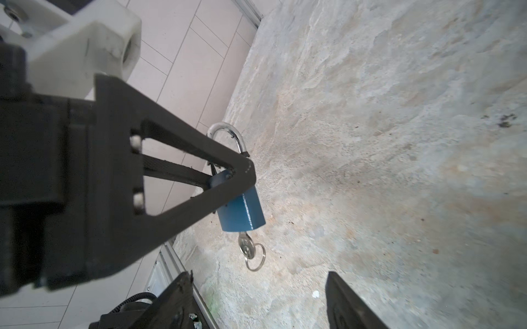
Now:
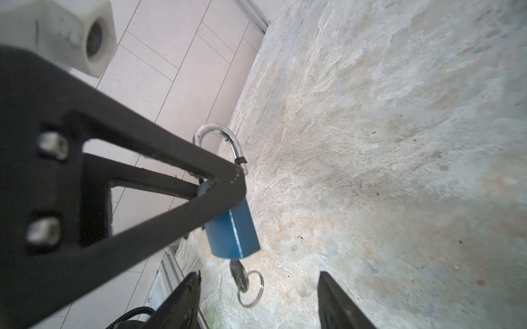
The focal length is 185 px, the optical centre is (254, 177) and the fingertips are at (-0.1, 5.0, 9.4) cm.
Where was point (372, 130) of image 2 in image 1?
[355, 125]
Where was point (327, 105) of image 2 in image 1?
[317, 101]
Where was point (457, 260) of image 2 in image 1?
[419, 235]
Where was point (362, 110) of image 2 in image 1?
[347, 107]
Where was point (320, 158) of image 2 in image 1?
[309, 151]
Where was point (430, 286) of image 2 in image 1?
[398, 257]
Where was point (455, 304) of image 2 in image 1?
[416, 270]
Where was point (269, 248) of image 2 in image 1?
[263, 234]
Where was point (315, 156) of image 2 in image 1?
[305, 149]
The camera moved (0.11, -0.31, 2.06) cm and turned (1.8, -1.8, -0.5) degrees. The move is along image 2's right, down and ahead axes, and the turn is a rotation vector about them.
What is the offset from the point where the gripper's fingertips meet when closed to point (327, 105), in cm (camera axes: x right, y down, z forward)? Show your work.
Same point in image 1: (317, 101)
Lens distortion: small
Corrected for the turn = (317, 101) rotated by (-1.8, 1.8, 0.5) degrees = (323, 107)
Disparity in x = 323 − 327 = -4 px, too small to triangulate
Depth ≈ 28.2 cm
Right of the camera ≈ 11.3 cm
Down from the camera ≈ -10.4 cm
From the fingertips = (right, down, depth) − fingertips = (11.3, -10.4, 28.2) − (-0.1, 5.0, 9.4) = (11.4, -15.4, 18.8) cm
Between the fingers? no
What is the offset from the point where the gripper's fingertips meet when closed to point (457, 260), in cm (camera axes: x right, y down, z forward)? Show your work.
Same point in image 1: (419, 235)
Lens distortion: small
Corrected for the turn = (419, 235) rotated by (-1.8, 1.8, 0.5) degrees = (431, 245)
Disparity in x = 431 − 457 = -26 px
Pixels from centre = 431 − 254 = 177 px
Depth = (focal length × move right − pixels from centre × move ahead) / disparity = (185 × 0.11 − 177 × 2.06) / (-26) = (20.35 − 364.62) / (-26) = -344.27 / (-26) = 13.2 cm
Right of the camera ≈ 14.6 cm
Down from the camera ≈ 5.6 cm
From the fingertips = (right, down, depth) − fingertips = (14.6, 5.6, 13.2) − (-0.1, 5.0, 9.4) = (14.7, 0.6, 3.8) cm
Between the fingers? no
